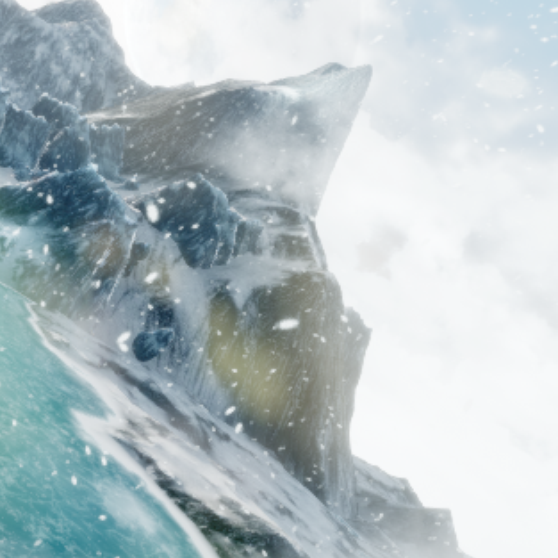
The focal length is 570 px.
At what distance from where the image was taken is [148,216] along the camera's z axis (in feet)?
104

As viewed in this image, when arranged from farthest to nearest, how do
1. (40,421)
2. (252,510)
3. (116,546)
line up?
(252,510) → (40,421) → (116,546)

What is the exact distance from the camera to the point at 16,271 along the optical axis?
20.4m

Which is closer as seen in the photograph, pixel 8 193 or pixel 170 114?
pixel 8 193

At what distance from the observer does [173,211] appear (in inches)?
1277

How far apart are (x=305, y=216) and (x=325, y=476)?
20.5 meters

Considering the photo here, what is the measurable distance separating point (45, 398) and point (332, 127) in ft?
167

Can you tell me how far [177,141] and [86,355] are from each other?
109 ft

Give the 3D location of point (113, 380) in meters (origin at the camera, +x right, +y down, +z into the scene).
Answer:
(-5.29, 3.21, 17.26)

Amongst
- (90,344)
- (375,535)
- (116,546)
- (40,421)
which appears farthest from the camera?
(375,535)

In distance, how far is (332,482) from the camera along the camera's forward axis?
31.2m

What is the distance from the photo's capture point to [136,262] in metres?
28.1

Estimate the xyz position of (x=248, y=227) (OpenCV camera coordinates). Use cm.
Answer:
(-217, -313, 3676)

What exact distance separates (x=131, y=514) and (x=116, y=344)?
1522 cm

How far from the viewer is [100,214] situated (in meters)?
25.6

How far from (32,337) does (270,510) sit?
8626 mm

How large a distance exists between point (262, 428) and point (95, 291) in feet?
36.8

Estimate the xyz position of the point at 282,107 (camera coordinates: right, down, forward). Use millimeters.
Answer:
(-262, -15549, 56119)

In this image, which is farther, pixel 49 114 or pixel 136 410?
pixel 49 114

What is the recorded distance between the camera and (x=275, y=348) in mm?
31185

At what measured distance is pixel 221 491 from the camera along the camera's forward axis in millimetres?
13175

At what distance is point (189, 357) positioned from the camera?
2656cm
